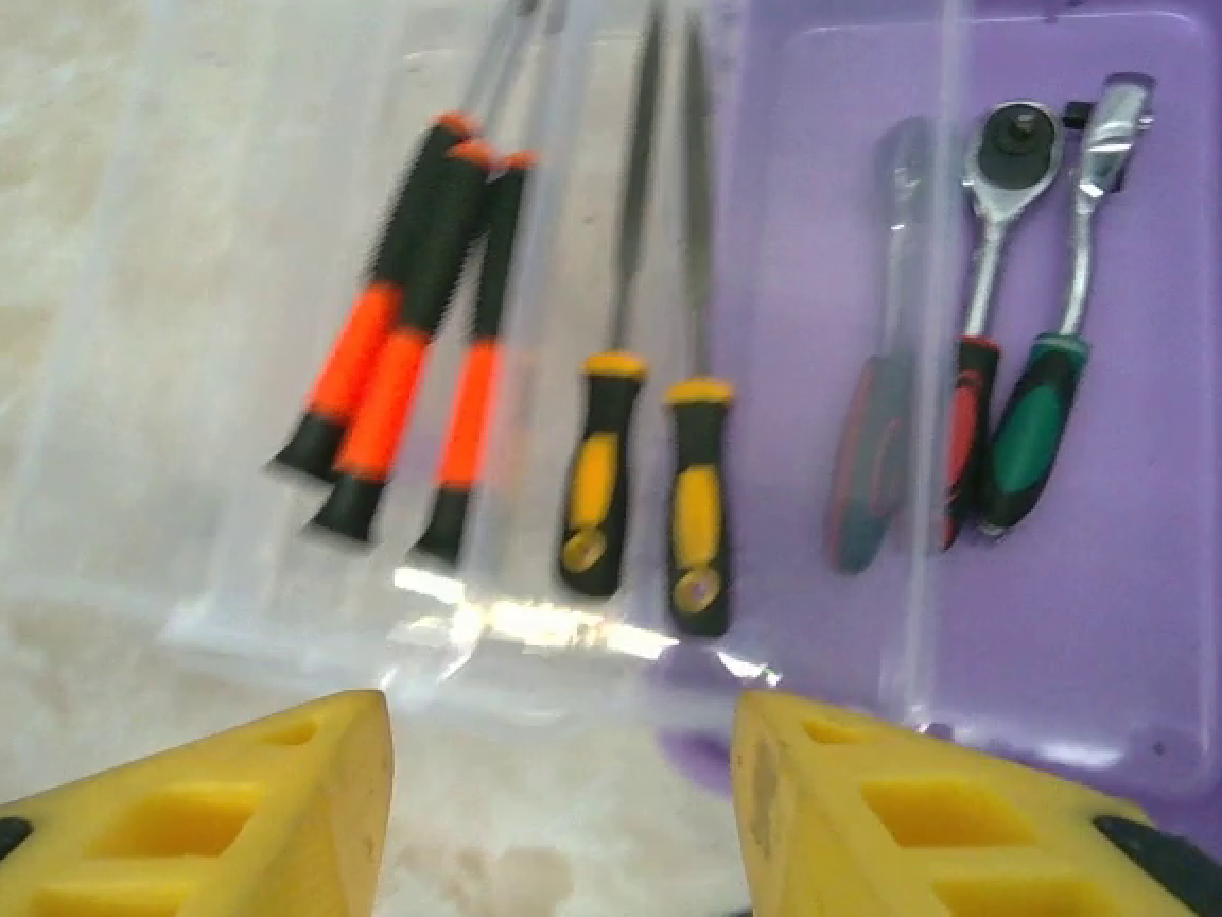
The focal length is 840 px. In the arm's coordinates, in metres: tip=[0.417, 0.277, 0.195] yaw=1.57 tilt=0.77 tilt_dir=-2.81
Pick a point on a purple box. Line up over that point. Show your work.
Purple box: pixel (1129, 599)
Going straight down, the gripper lands at: (730, 676)
Offset right in the picture ≈ 0.114 m
Offset up in the picture ≈ 0.022 m
Picture right, in the arm's axes = (cos(yaw), sin(yaw)) = (cos(1.57), sin(1.57)) = (0.001, 1.000)
Picture up, in the arm's axes = (-sin(yaw), cos(yaw)) = (-1.000, 0.001)
Move = offset right * picture right + offset up * picture up = 0.114 * (0.001, 1.000) + 0.022 * (-1.000, 0.001) = (-0.022, 0.114) m
New position = tip + move = (0.417, 0.277) + (-0.022, 0.114) = (0.395, 0.391) m
Distance to move = sqrt((-0.022)^2 + 0.114^2) = 0.116 m
Lined up before moving (within 0.02 m)? 0.116 >= 0.02, so no
